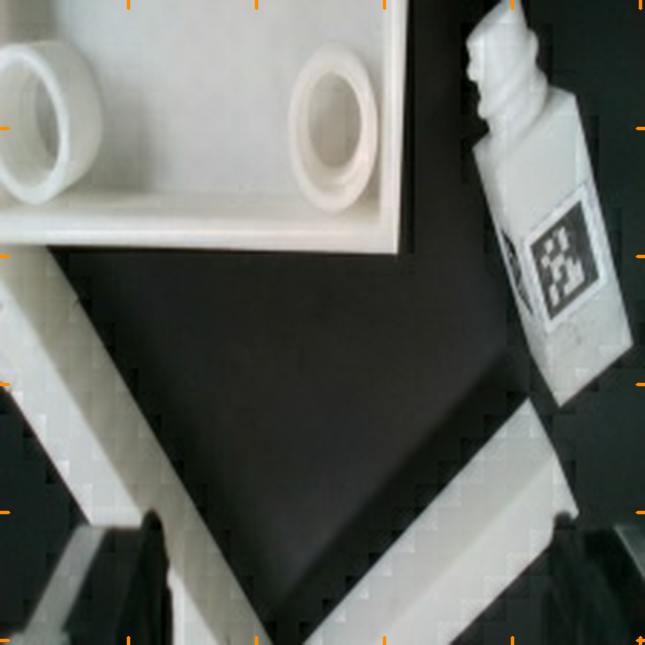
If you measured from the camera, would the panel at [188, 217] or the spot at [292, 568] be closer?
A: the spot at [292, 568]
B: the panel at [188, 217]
B

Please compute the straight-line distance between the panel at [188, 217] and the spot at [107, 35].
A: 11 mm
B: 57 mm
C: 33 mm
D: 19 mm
B

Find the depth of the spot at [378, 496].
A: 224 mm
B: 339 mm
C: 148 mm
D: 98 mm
A

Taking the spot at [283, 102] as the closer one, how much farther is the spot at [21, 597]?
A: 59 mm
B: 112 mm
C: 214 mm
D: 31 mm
A

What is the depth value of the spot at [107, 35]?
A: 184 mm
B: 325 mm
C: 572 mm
A

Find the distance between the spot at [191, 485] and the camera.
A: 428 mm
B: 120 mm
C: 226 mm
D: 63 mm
C

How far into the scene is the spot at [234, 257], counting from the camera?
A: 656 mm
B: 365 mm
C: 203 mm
C

